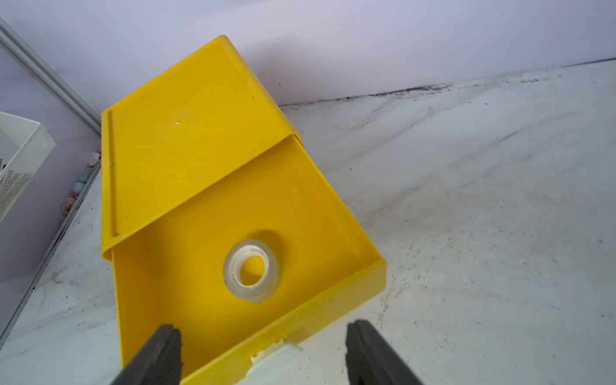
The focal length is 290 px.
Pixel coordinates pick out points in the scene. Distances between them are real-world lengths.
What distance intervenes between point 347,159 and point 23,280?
718 mm

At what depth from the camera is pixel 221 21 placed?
1.471ft

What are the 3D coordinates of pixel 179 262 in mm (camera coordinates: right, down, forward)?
(-127, 64, 277)

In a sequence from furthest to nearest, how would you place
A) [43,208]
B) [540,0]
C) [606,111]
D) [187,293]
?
[43,208], [606,111], [540,0], [187,293]

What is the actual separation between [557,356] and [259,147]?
1.092 feet

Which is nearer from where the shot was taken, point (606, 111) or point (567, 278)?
point (567, 278)

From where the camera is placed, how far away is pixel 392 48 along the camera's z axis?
467mm

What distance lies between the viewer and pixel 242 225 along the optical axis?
0.283m

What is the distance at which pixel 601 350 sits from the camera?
323mm

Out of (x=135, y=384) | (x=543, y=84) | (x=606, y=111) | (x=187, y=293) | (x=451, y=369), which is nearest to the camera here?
(x=135, y=384)

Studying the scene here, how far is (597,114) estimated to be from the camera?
0.434 metres

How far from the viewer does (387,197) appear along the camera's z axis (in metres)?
0.441

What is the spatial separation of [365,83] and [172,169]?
1.267 feet

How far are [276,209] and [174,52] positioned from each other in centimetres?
40.7

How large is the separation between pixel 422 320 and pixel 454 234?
107mm

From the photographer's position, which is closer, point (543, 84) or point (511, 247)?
point (511, 247)

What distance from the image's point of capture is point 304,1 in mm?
415

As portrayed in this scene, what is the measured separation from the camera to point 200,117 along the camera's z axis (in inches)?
10.95

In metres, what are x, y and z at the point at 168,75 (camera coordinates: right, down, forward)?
(-0.172, -0.136, 0.332)

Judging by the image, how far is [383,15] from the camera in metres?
0.427

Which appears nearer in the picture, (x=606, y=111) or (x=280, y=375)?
(x=280, y=375)

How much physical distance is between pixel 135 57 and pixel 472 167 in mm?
610

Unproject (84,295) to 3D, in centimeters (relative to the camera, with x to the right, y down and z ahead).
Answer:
(-39.5, 17.1, 47.4)
